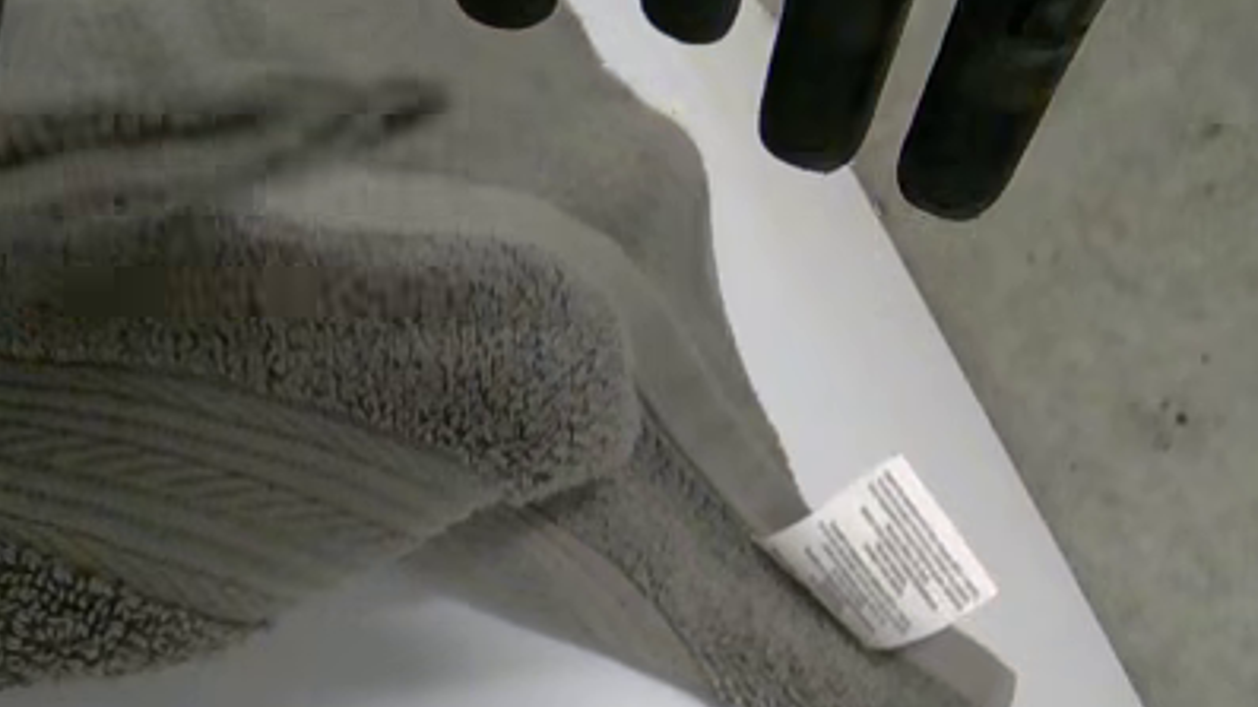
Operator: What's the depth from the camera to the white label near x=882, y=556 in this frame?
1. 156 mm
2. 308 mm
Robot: 2. 308 mm
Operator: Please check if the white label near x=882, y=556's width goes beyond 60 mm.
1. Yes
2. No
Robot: 2. No
